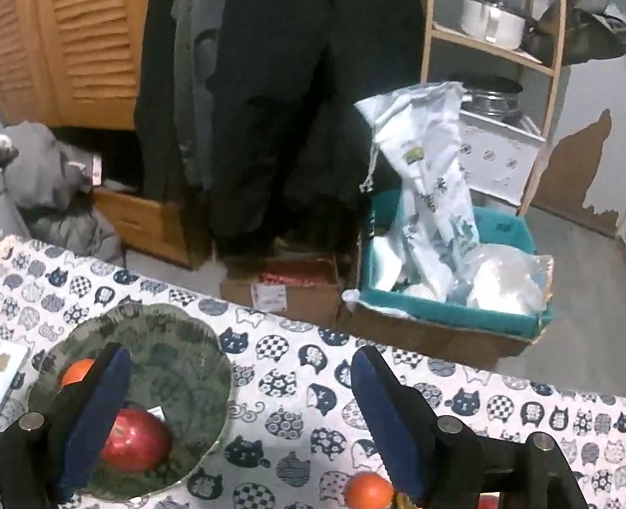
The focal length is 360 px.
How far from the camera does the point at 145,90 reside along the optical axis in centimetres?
57.5

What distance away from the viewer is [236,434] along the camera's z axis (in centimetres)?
32.9

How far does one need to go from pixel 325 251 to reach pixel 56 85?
0.833 metres

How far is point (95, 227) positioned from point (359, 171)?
0.758 meters

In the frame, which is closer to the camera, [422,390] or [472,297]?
[422,390]

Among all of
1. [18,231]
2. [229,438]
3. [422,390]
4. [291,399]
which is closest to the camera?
[229,438]

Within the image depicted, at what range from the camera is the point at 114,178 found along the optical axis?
947 mm

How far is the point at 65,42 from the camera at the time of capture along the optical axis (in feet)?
1.948

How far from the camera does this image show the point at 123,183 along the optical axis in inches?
37.28

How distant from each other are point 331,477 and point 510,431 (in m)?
0.233

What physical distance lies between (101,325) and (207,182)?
332 mm

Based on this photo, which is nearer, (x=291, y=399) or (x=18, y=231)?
(x=291, y=399)

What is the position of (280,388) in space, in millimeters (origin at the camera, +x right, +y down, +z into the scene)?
(-32, 145, 371)

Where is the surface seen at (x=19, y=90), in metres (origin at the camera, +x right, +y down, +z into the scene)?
(-0.832, -0.505, 0.711)

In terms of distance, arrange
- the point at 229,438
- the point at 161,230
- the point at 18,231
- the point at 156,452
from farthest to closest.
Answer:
the point at 161,230
the point at 18,231
the point at 229,438
the point at 156,452

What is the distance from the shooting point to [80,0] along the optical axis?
517 mm

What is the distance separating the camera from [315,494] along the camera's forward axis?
0.302m

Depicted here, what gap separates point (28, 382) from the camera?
1.124ft

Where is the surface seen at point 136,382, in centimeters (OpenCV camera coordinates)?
(-20.8, 15.7, 37.7)

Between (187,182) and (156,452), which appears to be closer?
(156,452)

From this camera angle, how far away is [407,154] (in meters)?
0.505
